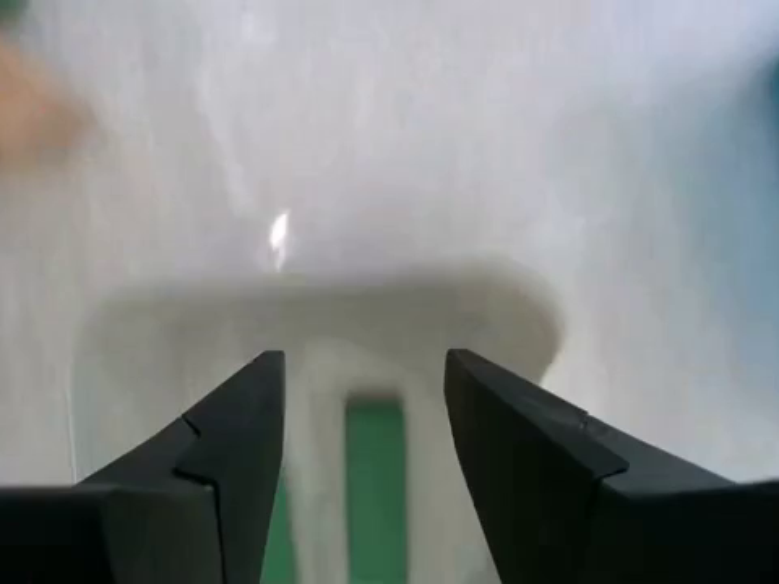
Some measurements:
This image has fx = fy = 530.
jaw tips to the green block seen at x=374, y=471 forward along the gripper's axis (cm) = 8
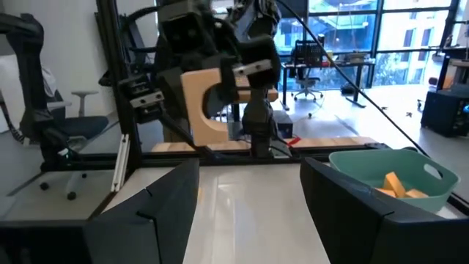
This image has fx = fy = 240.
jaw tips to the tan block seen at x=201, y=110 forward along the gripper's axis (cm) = 11
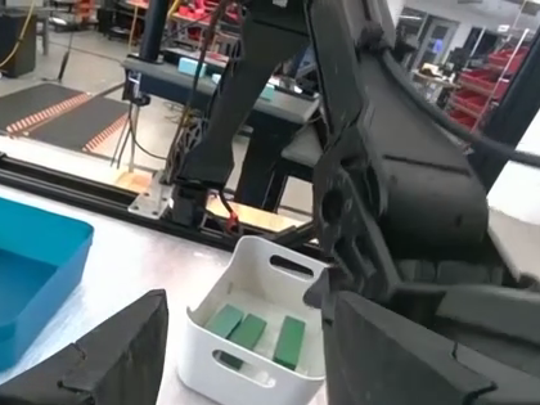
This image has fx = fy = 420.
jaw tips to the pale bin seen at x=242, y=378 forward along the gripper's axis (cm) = 20
